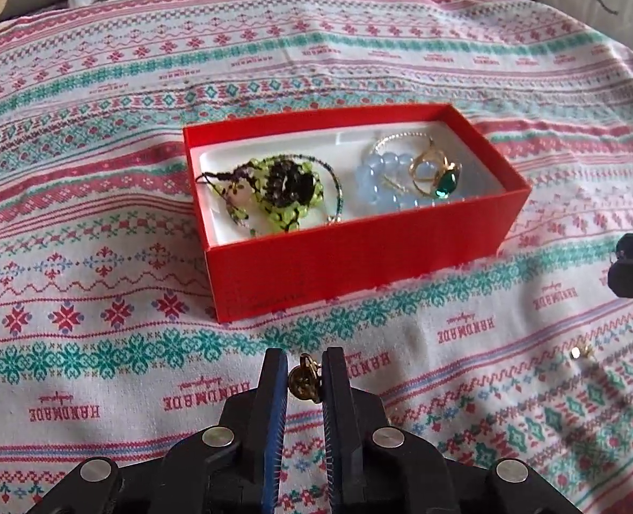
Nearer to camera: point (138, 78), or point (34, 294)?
Point (34, 294)
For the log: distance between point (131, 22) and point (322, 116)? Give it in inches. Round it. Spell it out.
Twelve inches
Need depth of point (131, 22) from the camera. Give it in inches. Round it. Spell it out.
Fourteen inches
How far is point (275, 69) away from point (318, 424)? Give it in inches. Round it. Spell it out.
Twelve inches
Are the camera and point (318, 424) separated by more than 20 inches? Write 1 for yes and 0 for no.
0
